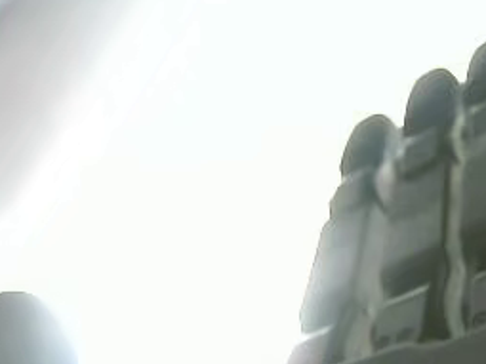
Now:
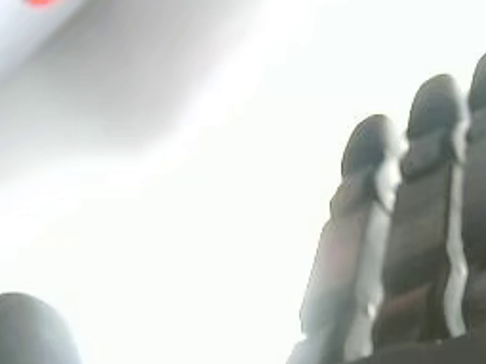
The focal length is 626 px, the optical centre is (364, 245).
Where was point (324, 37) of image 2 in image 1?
[166, 103]
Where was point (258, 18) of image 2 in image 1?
[99, 90]
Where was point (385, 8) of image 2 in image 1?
[220, 75]
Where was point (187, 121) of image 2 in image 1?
[35, 192]
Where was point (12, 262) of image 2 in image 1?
out of view
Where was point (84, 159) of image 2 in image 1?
out of view
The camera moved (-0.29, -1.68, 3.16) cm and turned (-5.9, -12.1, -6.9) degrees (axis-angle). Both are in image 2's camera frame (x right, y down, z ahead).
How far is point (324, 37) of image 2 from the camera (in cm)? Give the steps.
In image 1: (166, 103)
Lens distortion: small
Corrected for the turn = (166, 103) rotated by (5.9, 12.1, 6.9) degrees = (322, 26)
Shift in y = 26 − 37 = -11 px
Pixels from centre = 26 − 245 = -219 px
Depth = (focal length × move down − pixels from centre × move ahead) / shift = (626 × (-1.68) − (-219) × 3.16) / (-11) = (-1051.68 − (-692.04)) / (-11) = -359.64 / (-11) = 32.7 cm
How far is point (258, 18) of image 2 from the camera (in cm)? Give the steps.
In image 1: (99, 90)
Lens distortion: small
Corrected for the turn = (99, 90) rotated by (5.9, 12.1, 6.9) degrees = (261, 9)
Shift in y = 9 − 18 = -9 px, too small to triangulate
Depth by eye ≈ 32.7 cm
